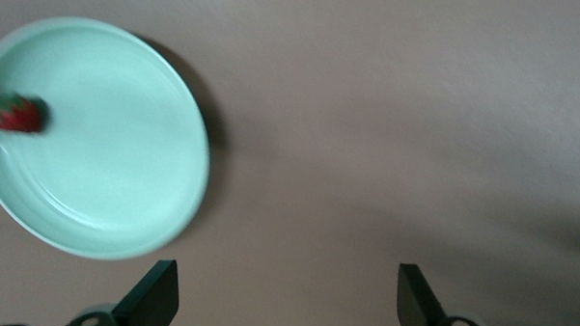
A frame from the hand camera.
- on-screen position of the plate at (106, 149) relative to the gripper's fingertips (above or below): above
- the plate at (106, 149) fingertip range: 237 millimeters
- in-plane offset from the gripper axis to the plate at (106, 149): 168 millimeters left, then 42 millimeters up
